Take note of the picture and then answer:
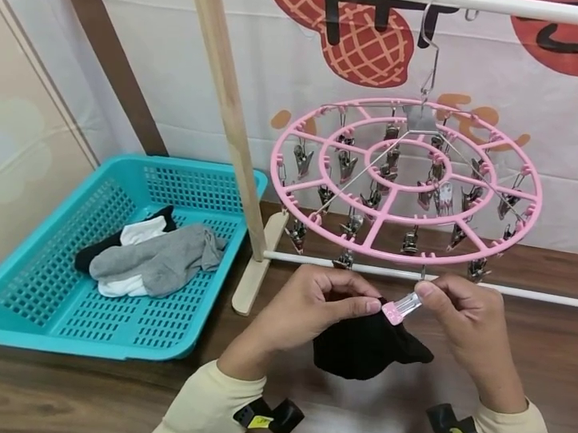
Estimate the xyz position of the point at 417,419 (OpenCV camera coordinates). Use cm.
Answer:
(16.1, 28.6, 46.1)

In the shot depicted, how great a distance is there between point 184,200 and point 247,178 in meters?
0.276

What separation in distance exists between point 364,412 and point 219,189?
1.501ft

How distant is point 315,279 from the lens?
352mm

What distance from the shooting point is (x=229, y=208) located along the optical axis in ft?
2.377

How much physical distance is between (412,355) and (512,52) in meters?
0.408

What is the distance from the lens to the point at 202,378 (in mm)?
348

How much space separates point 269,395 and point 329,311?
9.61 inches

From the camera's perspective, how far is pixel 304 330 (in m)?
0.338

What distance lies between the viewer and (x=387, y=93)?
0.503 meters

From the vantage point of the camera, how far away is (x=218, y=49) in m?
0.359

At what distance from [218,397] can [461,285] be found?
0.761 feet

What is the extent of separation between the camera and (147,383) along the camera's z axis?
1.722ft

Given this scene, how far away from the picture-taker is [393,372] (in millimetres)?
508

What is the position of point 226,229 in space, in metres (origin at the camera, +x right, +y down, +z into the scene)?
(-0.100, 0.025, 0.676)

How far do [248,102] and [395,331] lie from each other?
1.353 ft

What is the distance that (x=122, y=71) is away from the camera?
2.020 feet

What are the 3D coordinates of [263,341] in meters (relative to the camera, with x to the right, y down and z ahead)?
(-0.021, 0.119, 0.338)
